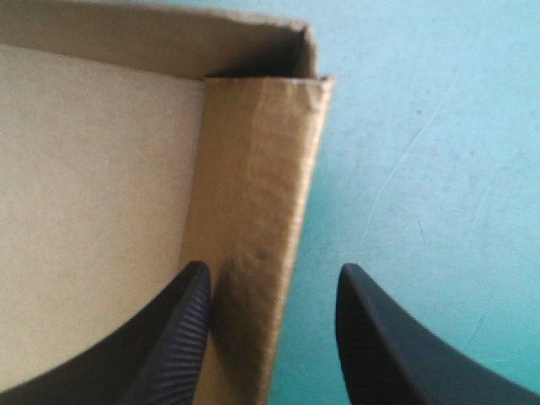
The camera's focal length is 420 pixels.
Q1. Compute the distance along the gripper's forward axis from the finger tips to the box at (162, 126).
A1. Around 3.2 inches forward.

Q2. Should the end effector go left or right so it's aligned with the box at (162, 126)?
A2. I'd say left.

